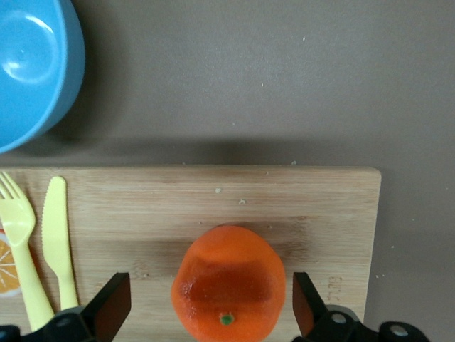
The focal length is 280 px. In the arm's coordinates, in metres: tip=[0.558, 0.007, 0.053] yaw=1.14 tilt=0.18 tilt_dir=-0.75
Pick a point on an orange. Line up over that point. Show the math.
Orange: at (228, 291)
Spot straight below the gripper: (212, 278)
Gap right in the image ~ 0.010 m
Gap up in the image ~ -0.003 m
Image right, in the arm's axes = (cos(yaw), sin(yaw)) = (cos(1.14), sin(1.14)) = (0.418, 0.909)
Image up, in the arm's axes = (-sin(yaw), cos(yaw)) = (-0.909, 0.418)
Move = gap right * image right + gap up * image up = 0.010 * (0.418, 0.909) + (-0.003) * (-0.909, 0.418) = (0.007, 0.008) m
New position = tip + move = (0.558, 0.007) + (0.007, 0.008) = (0.565, 0.015) m
Distance to move = sqrt(0.007**2 + 0.008**2) = 0.011 m
Lined up before moving (within 0.02 m)? 0.011 < 0.02, so yes
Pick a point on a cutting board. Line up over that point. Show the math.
Cutting board: at (136, 217)
Spot straight below the gripper: (212, 278)
Gap right in the image ~ -0.062 m
Gap up in the image ~ 0.019 m
Image right, in the arm's axes = (cos(yaw), sin(yaw)) = (cos(1.14), sin(1.14)) = (0.418, 0.909)
Image up, in the arm's axes = (-sin(yaw), cos(yaw)) = (-0.909, 0.418)
Move = gap right * image right + gap up * image up = -0.062 * (0.418, 0.909) + 0.019 * (-0.909, 0.418) = (-0.043, -0.048) m
New position = tip + move = (0.558, 0.007) + (-0.043, -0.048) = (0.515, -0.041) m
Distance to move = sqrt((-0.043)**2 + (-0.048)**2) = 0.064 m
Lined up before moving (within 0.02 m)? 0.064 >= 0.02, so no
